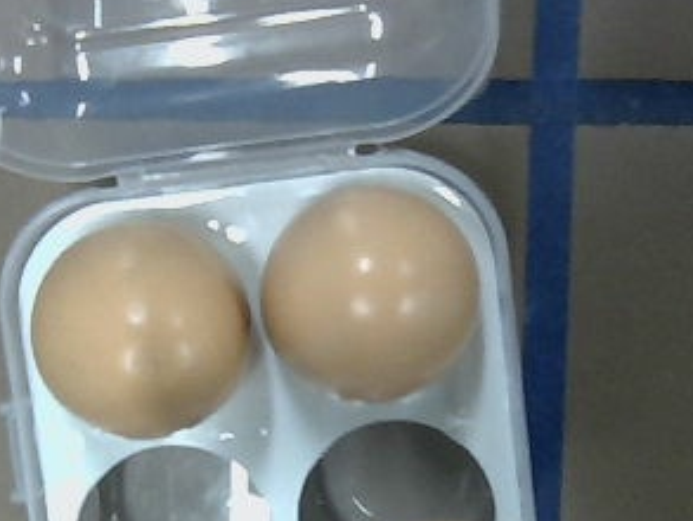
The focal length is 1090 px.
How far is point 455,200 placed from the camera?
237 millimetres

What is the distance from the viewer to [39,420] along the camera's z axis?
8.85 inches

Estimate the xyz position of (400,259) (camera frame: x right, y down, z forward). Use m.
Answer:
(0.010, 0.000, 0.196)

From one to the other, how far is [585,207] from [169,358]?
0.343ft

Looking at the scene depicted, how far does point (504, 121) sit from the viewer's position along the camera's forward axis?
249 mm

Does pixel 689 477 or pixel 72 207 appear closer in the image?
pixel 72 207

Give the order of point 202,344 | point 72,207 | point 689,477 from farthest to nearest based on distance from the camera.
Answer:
point 689,477 > point 72,207 > point 202,344

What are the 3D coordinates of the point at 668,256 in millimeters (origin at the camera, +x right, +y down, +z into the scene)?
(72, -1, 247)

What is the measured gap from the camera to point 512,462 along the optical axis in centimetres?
21.9

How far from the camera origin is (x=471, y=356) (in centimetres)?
21.8

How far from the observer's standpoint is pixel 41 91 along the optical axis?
25.2 centimetres

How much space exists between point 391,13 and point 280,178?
2.10 inches

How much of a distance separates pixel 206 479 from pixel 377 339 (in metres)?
0.061

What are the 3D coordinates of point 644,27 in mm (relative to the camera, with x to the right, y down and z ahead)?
(66, -51, 248)

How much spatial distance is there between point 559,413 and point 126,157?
114mm

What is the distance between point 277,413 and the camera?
222 mm

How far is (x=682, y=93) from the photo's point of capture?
0.812 ft

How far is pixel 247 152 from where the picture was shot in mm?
234

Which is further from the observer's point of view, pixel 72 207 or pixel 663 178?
pixel 663 178

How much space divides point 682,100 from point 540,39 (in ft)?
0.113

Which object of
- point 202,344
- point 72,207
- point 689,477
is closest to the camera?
point 202,344

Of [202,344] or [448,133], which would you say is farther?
[448,133]

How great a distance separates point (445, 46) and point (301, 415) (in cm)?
8.9
